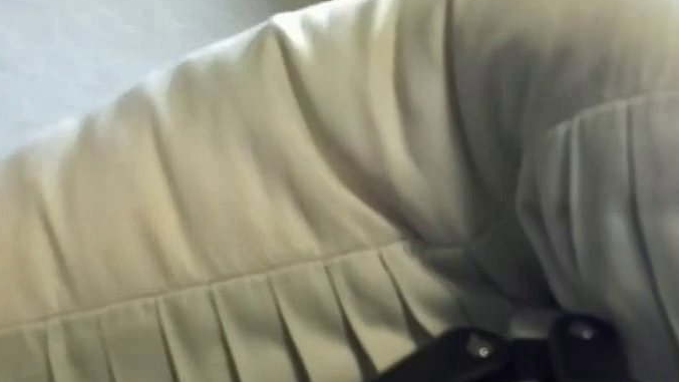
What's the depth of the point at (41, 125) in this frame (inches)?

It's roughly 16.6 inches from the lens.

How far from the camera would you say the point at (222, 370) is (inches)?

About 5.9 inches from the camera.

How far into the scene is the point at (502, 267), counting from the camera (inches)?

5.6 inches.

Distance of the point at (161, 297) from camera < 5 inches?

no

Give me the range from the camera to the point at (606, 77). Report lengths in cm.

Roughly 11.9 centimetres from the viewpoint.

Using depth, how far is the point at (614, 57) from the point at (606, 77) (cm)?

About 0.4 centimetres apart.

